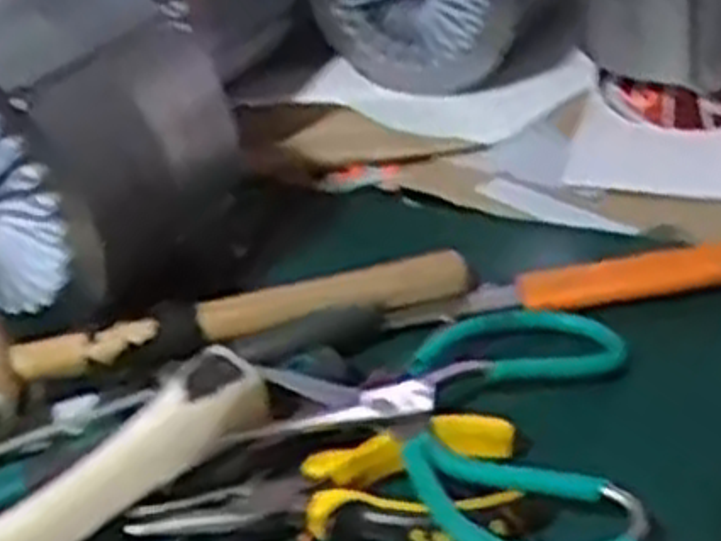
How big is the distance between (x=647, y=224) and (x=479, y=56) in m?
0.196

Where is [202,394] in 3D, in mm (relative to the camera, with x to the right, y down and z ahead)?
(-62, 49, 476)

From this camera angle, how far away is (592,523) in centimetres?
45.6

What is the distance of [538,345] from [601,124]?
250 mm

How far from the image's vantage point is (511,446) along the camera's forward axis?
19.13 inches

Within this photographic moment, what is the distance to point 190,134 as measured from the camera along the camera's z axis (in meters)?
0.567

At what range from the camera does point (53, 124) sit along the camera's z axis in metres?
0.511

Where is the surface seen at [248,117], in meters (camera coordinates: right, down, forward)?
(-0.068, -0.093, 0.723)

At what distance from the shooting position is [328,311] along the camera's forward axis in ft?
1.833

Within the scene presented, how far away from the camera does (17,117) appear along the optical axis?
0.508 m

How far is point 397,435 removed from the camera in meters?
0.486

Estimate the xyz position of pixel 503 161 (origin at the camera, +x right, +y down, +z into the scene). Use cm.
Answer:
(8.9, -6.8, 72.9)

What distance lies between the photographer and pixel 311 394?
499mm

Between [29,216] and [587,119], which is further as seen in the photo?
[587,119]

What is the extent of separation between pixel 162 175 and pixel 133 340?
0.077m

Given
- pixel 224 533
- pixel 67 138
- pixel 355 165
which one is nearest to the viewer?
pixel 224 533

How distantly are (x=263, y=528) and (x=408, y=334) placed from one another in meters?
0.144

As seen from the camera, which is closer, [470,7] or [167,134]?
[167,134]

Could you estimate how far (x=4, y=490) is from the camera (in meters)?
0.476

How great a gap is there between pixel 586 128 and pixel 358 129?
5.70 inches

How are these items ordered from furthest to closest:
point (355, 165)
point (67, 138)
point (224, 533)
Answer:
point (355, 165)
point (67, 138)
point (224, 533)

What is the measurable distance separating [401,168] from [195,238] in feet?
0.498
